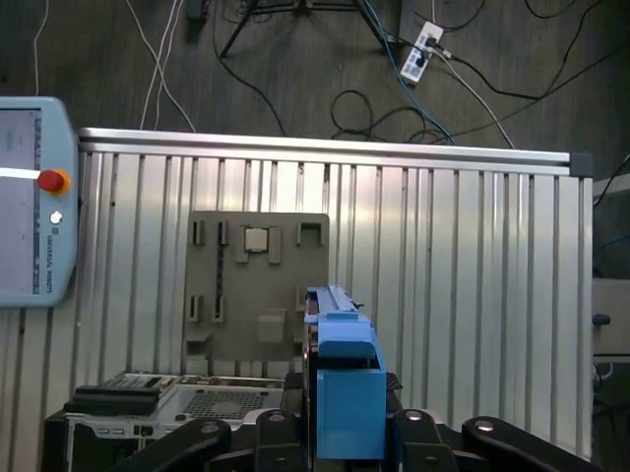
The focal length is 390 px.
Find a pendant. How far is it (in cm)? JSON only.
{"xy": [34, 202], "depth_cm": 54.2}
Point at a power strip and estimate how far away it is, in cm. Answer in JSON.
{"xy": [418, 54], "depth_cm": 145.5}
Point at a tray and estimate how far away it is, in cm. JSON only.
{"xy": [286, 276], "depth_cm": 57.2}
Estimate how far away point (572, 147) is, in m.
1.479
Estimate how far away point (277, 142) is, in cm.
59.3
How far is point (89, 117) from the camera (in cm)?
143.1
